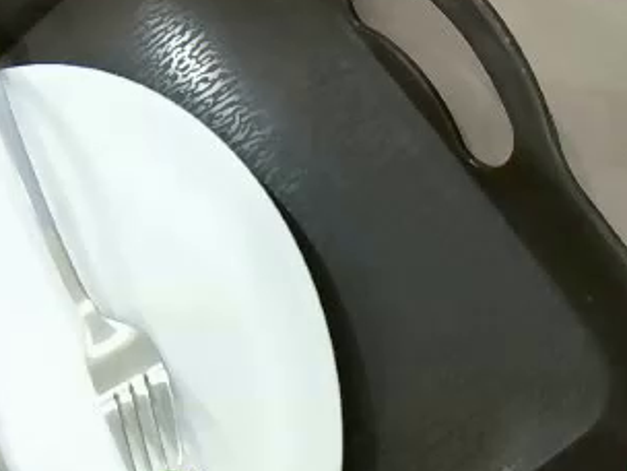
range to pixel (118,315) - 24.7 centimetres
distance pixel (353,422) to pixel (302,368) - 2.9 centimetres
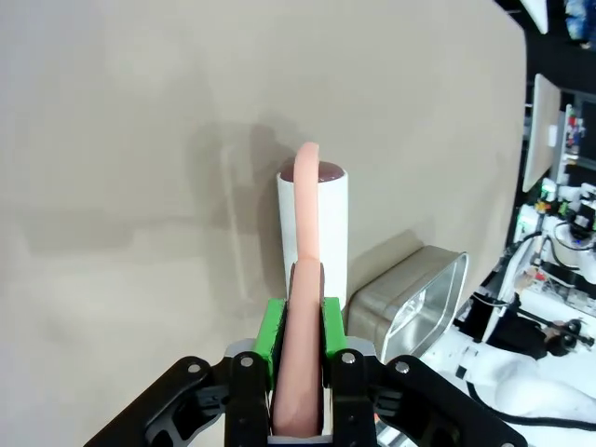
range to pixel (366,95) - 26.1 centimetres
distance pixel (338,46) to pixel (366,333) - 25.1 centimetres
